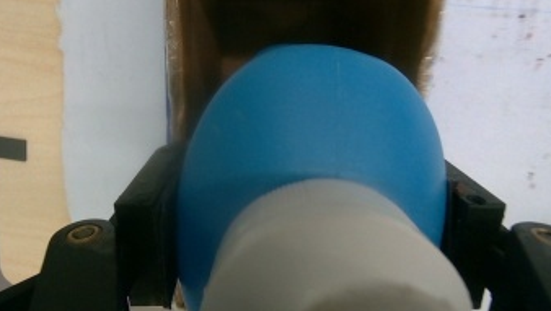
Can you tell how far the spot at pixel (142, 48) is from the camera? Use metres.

The spot at pixel (142, 48) sits about 0.286 m away.

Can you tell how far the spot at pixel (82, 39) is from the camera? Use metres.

The spot at pixel (82, 39) sits about 0.283 m away.

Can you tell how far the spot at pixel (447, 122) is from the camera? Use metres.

The spot at pixel (447, 122) sits about 0.310 m away.

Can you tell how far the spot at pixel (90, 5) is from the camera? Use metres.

The spot at pixel (90, 5) sits about 0.276 m away.

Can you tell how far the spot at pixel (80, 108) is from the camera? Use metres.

The spot at pixel (80, 108) sits about 0.298 m away.

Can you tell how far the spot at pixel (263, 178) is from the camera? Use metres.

The spot at pixel (263, 178) sits about 0.065 m away.

